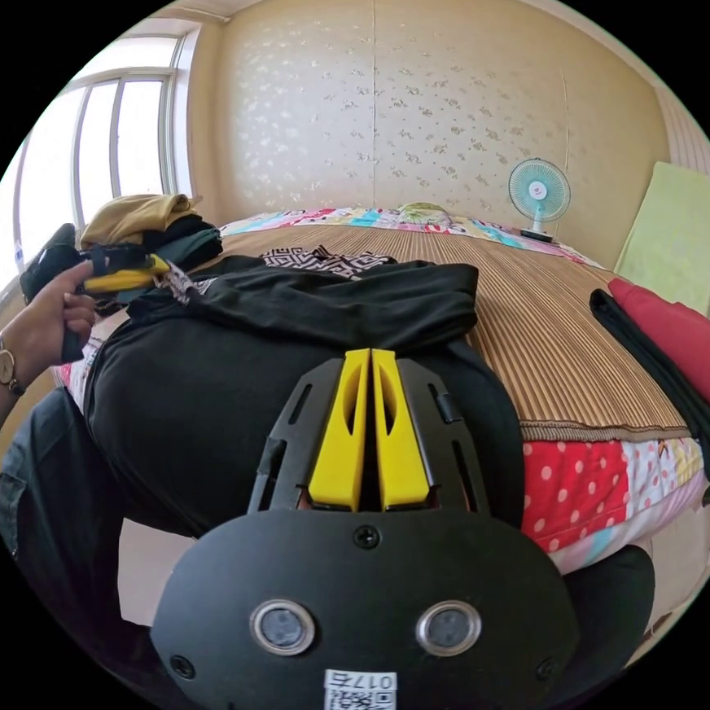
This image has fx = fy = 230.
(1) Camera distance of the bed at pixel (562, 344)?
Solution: Roughly 211 mm.
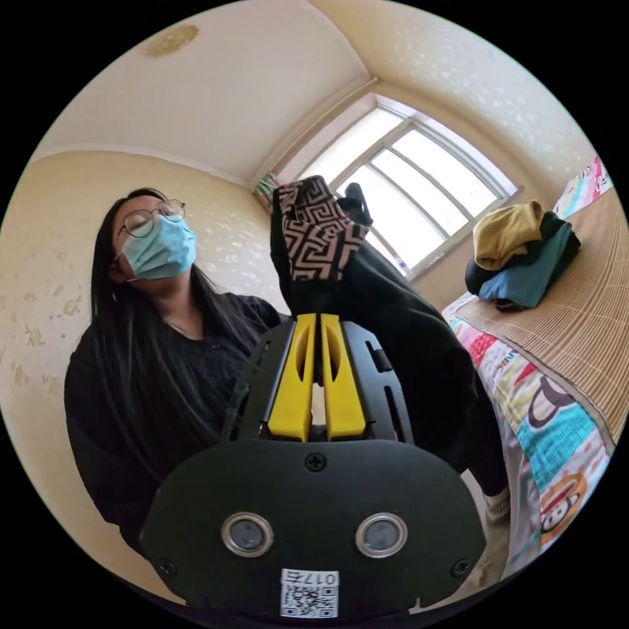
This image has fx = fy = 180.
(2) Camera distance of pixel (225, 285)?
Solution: Roughly 1167 mm.
